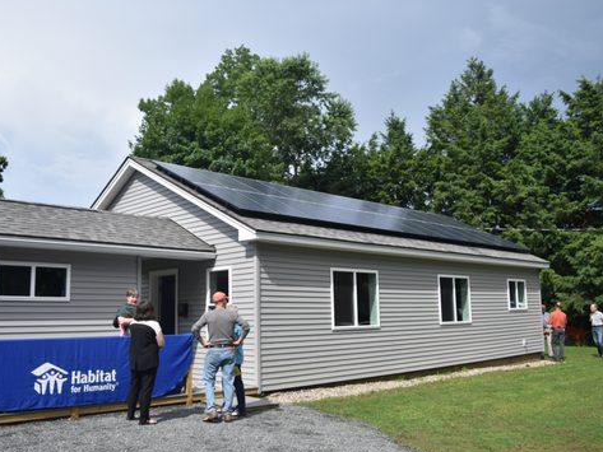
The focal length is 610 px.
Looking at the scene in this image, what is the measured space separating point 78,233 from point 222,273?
10.2 ft

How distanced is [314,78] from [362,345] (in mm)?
35445

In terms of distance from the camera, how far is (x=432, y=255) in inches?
611

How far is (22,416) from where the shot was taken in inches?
335

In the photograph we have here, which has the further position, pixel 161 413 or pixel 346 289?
pixel 346 289

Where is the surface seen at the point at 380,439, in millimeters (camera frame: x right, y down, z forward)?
(1048, 2850, 8126)

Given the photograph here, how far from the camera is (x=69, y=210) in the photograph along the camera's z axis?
13023 mm

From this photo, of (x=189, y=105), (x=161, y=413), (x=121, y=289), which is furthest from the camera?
(x=189, y=105)

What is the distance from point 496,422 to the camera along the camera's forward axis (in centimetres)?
948

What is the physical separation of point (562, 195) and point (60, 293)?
2664cm

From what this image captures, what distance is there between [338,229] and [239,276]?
300 centimetres

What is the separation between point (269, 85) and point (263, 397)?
36133 millimetres

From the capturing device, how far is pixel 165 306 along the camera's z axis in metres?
14.3

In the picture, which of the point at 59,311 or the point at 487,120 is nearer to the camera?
the point at 59,311

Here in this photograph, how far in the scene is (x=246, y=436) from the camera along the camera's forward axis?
8045 mm

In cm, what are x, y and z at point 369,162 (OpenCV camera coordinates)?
(454, -431, 4107)

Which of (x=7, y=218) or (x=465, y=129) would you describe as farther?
(x=465, y=129)

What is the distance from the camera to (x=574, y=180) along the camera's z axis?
31896mm

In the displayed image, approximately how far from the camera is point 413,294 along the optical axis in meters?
15.3

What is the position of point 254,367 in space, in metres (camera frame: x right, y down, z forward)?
(-0.90, 2.68, 11.46)

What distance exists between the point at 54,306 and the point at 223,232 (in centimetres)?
372

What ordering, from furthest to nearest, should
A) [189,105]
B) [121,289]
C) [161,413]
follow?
[189,105] > [121,289] > [161,413]

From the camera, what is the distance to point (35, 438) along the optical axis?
7.61 m
